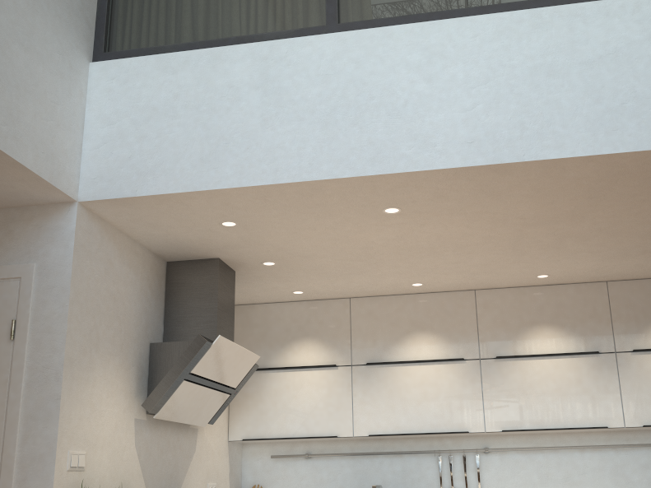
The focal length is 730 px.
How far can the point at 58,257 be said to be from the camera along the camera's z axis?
3227 mm

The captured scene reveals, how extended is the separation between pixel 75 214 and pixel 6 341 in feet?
2.01

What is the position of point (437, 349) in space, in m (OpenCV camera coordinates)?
(0.75, 0.70, 4.83)

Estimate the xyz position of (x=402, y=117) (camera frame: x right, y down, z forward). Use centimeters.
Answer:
(32, -53, 309)

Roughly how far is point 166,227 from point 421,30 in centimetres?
153

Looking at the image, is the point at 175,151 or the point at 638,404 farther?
the point at 638,404

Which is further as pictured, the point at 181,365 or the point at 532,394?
the point at 532,394

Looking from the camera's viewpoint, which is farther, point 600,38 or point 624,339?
point 624,339

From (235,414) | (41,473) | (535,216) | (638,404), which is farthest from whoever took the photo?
(235,414)

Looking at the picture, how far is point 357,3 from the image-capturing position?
3.36 metres

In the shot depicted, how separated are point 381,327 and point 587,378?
1375 millimetres

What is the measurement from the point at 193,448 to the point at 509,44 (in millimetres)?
2884

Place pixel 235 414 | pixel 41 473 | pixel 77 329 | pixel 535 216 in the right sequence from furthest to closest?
1. pixel 235 414
2. pixel 535 216
3. pixel 77 329
4. pixel 41 473

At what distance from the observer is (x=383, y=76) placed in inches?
125

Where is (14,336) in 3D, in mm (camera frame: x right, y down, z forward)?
(-1325, 398, 3153)

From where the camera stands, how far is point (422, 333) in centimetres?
489

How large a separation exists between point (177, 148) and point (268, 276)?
1.42 meters

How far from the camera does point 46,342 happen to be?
3.11 m

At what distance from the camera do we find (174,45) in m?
3.47

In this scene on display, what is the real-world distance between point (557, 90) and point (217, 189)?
1484mm

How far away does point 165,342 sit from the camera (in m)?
3.87

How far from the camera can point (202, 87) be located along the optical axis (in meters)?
3.34

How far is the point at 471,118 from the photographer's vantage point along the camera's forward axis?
303 cm
